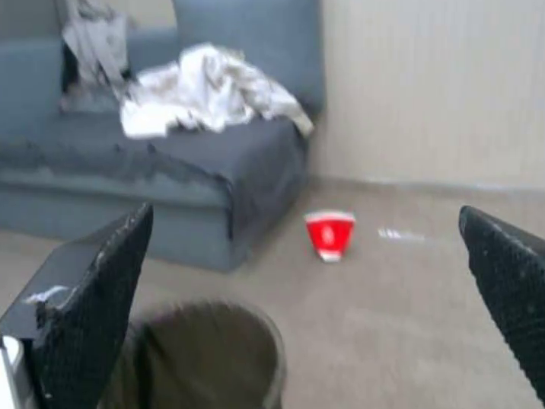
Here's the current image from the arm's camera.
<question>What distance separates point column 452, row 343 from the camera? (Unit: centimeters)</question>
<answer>85.2</answer>
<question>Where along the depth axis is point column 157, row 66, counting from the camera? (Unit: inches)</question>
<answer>67.7</answer>
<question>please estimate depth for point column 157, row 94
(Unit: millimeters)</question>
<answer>1455</answer>
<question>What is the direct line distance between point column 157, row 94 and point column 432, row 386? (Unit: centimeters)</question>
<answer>120.2</answer>
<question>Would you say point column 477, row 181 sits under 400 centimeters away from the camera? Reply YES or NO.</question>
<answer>YES</answer>
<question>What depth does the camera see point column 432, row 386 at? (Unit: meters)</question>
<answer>0.755</answer>
